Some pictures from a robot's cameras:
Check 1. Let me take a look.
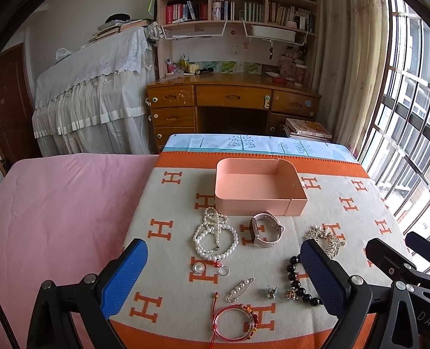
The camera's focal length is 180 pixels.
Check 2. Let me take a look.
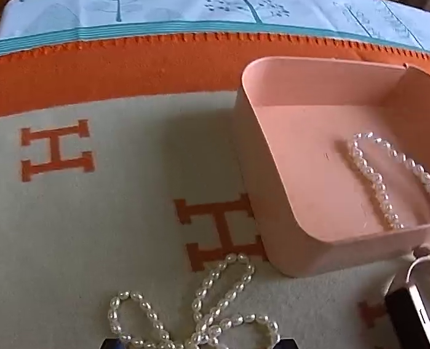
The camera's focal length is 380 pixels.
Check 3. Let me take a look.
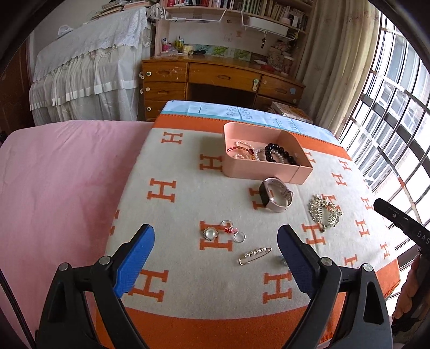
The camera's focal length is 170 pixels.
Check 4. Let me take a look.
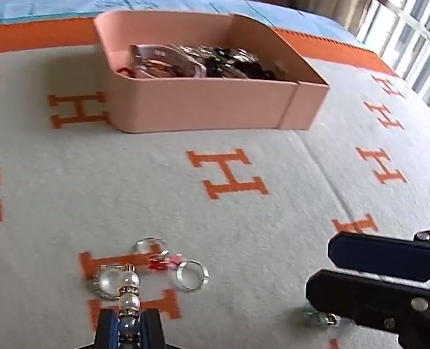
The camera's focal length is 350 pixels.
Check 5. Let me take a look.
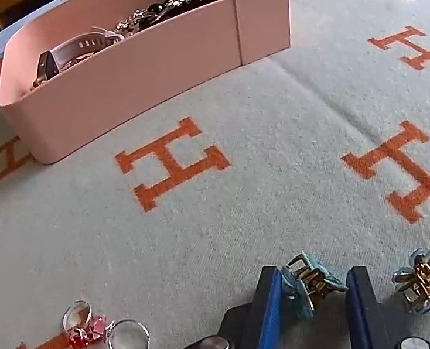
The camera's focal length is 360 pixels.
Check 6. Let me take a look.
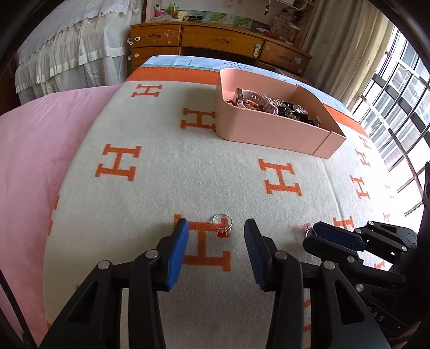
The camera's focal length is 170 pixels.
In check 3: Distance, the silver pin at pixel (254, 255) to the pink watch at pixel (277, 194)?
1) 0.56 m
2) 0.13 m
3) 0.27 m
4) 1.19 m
2) 0.13 m
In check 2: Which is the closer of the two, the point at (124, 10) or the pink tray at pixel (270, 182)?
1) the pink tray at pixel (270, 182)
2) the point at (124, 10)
1) the pink tray at pixel (270, 182)
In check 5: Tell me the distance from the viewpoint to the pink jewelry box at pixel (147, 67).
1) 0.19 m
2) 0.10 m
1) 0.19 m
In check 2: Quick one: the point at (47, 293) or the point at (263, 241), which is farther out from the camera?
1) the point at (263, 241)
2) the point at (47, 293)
1) the point at (263, 241)
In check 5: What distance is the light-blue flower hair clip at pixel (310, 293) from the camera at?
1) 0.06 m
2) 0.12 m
2) 0.12 m
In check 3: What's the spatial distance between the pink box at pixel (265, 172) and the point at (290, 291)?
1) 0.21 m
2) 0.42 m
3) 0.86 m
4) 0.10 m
1) 0.21 m
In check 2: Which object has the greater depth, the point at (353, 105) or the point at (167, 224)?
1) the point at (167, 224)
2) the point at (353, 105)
2) the point at (353, 105)
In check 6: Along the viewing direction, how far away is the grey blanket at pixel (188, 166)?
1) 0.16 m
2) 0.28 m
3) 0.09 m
1) 0.16 m
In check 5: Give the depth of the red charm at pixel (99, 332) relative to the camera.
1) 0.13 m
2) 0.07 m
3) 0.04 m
1) 0.13 m
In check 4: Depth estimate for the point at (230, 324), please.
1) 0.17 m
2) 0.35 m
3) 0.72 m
1) 0.17 m
